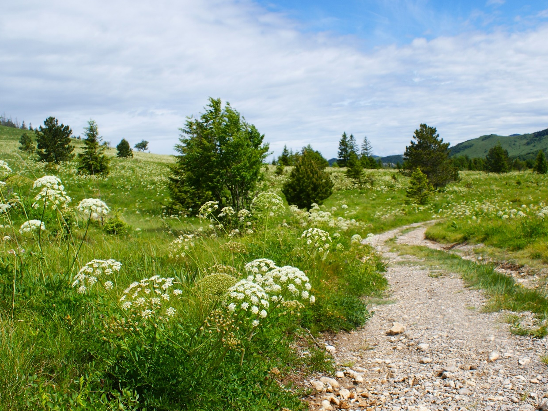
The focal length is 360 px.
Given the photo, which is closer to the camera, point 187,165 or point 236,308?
point 236,308

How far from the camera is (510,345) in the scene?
4429 millimetres

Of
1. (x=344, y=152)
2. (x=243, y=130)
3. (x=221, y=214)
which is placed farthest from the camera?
(x=344, y=152)

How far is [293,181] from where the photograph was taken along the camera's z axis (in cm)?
2311

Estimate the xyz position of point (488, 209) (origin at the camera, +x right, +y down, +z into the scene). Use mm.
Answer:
(10006, 206, 16137)

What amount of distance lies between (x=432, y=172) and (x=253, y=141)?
1012 inches

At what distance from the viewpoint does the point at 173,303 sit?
4.35 m

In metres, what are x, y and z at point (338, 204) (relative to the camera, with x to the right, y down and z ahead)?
(4.89, -0.07, 26.85)

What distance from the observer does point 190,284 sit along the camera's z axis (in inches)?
210

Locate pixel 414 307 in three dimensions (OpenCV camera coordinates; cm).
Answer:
(249, 181, 622)

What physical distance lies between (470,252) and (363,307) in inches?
272

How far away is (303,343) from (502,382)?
2.36 metres

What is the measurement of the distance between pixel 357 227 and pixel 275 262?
314 inches

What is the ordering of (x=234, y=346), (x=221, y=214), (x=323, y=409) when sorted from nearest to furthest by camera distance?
(x=234, y=346) → (x=323, y=409) → (x=221, y=214)

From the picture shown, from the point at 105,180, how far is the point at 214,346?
105 ft

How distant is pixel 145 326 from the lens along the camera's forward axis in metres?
3.21

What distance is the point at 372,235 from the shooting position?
979 centimetres

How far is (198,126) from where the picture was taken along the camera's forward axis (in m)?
17.0

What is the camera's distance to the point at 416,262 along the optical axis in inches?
383

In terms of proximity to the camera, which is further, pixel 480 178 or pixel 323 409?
pixel 480 178

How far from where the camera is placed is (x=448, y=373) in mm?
3972

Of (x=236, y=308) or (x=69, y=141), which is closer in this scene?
(x=236, y=308)

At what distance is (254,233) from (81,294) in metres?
6.40
